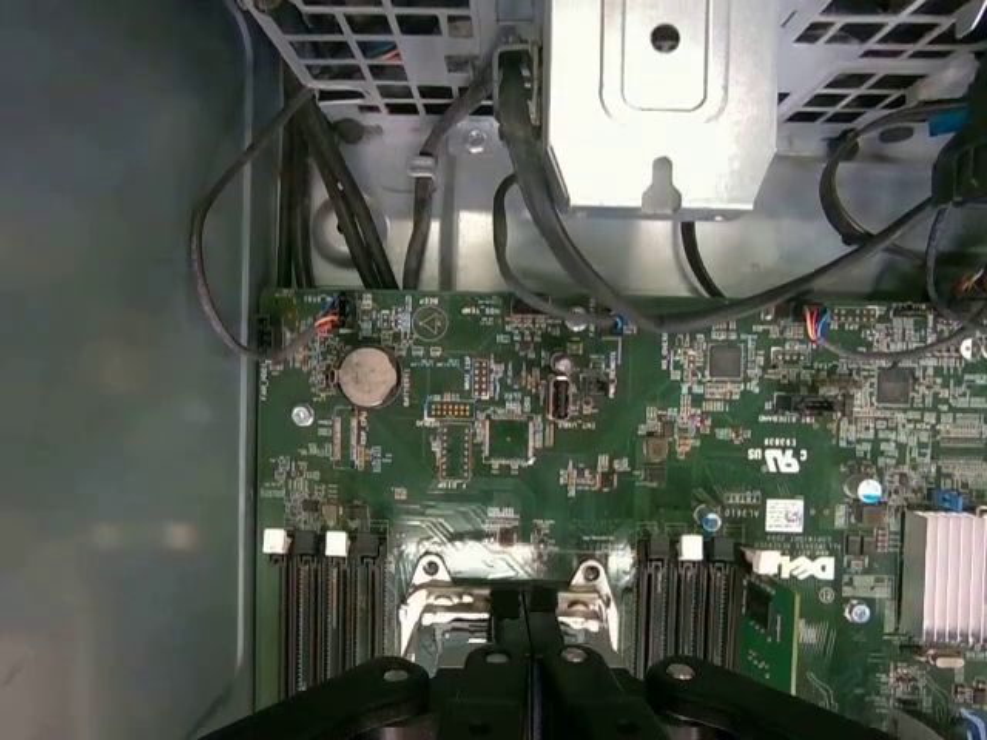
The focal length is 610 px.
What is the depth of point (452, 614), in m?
0.202
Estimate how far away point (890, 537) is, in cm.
21.0
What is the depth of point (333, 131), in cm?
22.5
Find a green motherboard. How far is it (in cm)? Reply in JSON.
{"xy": [474, 430], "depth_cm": 21.3}
